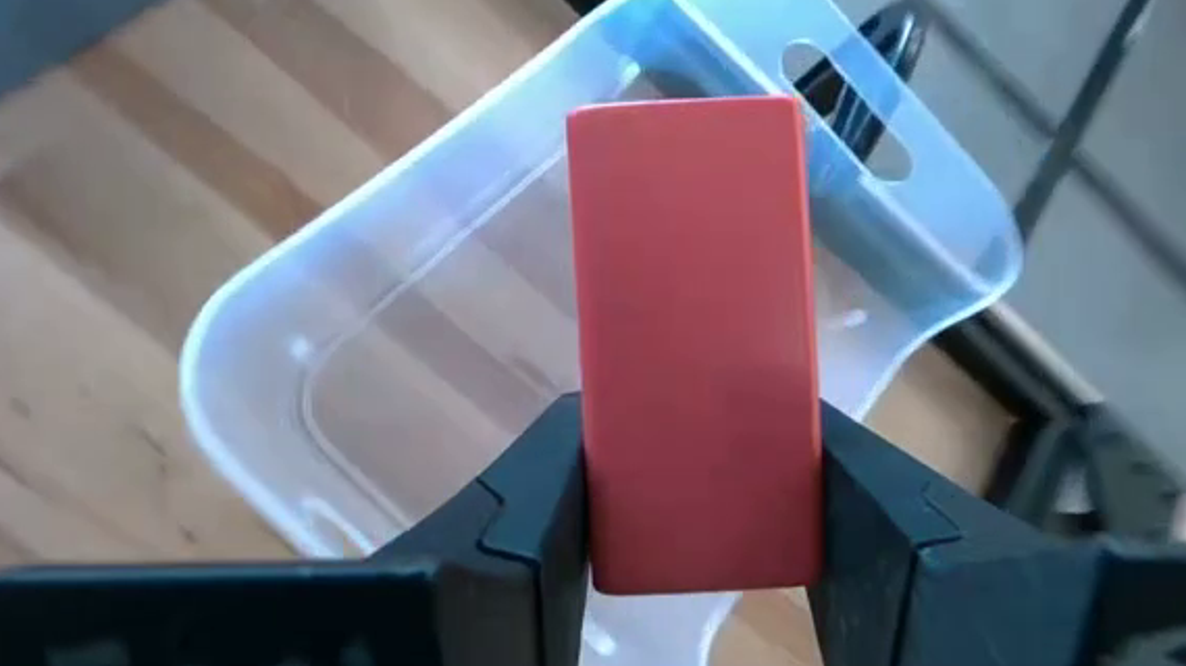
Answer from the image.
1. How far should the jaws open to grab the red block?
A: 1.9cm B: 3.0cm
B
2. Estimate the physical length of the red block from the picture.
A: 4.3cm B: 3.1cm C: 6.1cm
C
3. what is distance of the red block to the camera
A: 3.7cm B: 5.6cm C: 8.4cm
C
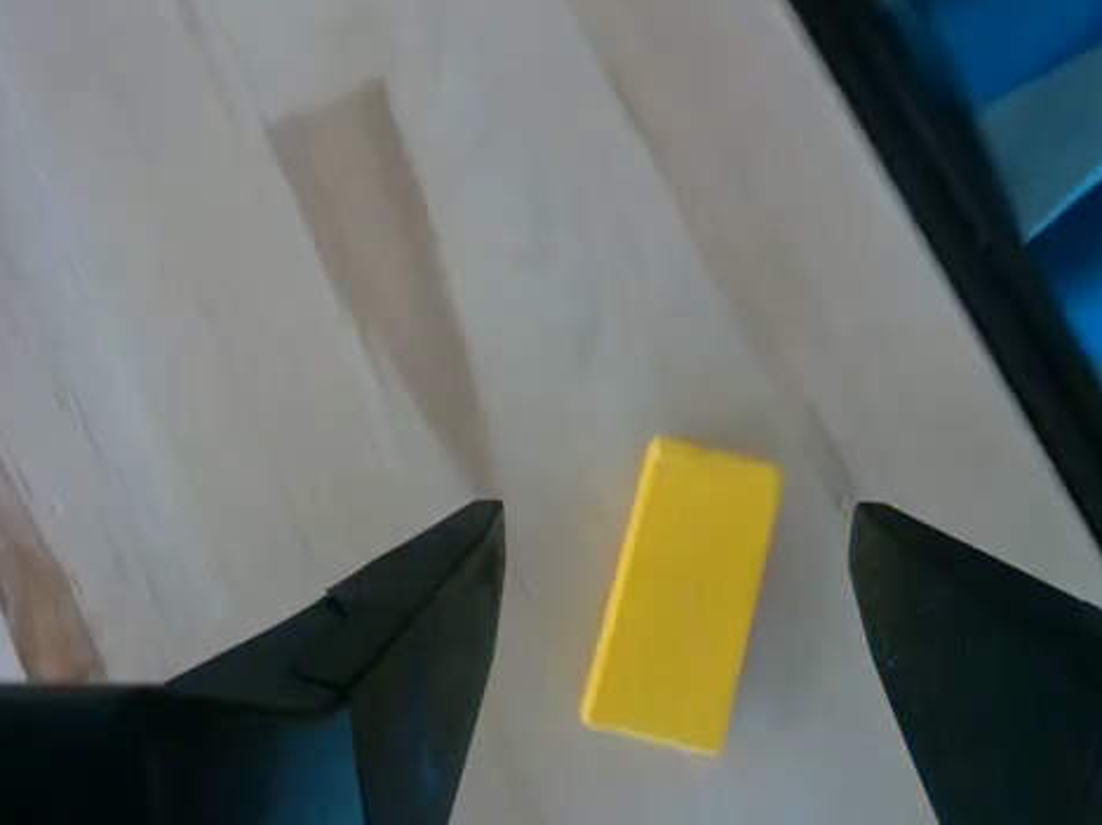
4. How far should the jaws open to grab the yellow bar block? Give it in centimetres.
2.9cm
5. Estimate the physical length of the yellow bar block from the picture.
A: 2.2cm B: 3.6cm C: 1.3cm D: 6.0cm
D
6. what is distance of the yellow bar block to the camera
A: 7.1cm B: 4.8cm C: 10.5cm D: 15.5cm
D
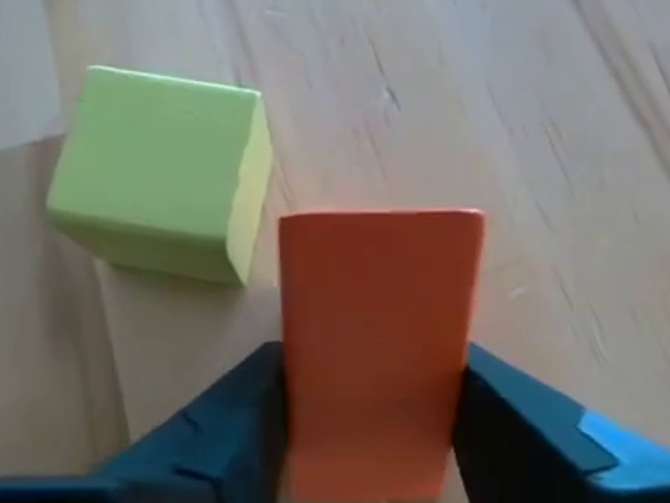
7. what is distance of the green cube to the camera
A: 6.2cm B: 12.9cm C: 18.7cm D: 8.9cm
D
